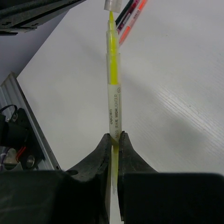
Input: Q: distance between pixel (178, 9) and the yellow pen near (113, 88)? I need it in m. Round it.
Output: about 0.34 m
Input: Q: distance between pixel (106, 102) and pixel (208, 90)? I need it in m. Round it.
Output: about 0.21 m
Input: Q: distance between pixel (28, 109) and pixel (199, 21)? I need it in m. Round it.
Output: about 0.49 m
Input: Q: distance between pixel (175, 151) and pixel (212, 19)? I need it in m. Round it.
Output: about 0.25 m
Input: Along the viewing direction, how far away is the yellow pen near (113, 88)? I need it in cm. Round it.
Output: about 13 cm
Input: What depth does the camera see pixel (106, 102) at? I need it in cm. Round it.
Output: about 41 cm
